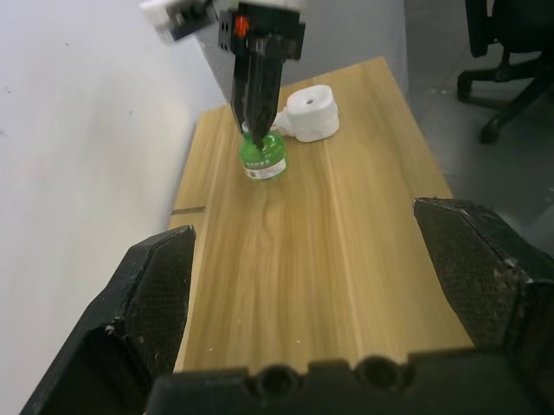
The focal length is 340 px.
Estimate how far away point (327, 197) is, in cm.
35.4
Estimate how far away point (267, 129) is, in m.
0.335
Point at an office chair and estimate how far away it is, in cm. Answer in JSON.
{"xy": [525, 26], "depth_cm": 92.7}
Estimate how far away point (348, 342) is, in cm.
25.5
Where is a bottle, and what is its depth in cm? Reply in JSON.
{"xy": [264, 158], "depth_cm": 36.3}
